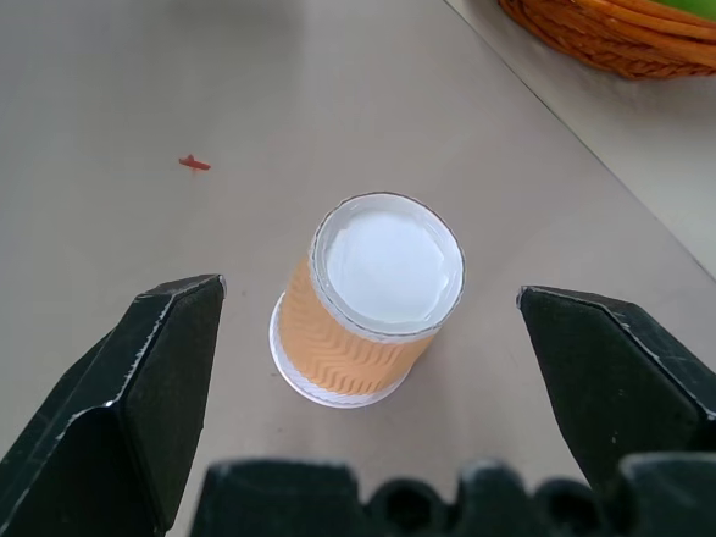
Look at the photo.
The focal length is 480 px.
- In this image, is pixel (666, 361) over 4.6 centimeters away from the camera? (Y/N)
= Y.
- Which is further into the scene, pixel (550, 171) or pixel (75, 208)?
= pixel (550, 171)
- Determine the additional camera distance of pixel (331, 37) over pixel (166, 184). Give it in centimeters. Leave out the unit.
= 7.0
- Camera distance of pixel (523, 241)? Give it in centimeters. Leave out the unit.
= 27.1
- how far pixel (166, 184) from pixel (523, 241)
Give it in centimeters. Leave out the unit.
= 19.2
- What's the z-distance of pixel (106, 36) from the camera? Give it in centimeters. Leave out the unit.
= 26.5
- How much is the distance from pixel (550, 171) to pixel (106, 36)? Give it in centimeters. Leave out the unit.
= 27.1
